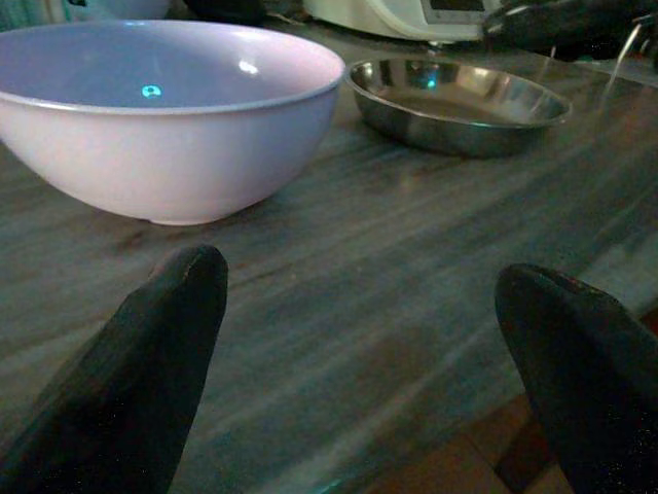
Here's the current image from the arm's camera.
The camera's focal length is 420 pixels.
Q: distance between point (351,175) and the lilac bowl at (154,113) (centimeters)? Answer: 14 centimeters
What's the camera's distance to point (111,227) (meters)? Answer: 0.19 meters
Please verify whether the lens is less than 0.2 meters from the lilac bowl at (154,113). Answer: Yes
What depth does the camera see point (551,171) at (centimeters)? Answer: 29 centimeters
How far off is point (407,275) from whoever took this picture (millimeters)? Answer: 186 millimeters
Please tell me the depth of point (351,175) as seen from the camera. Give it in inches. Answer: 10 inches
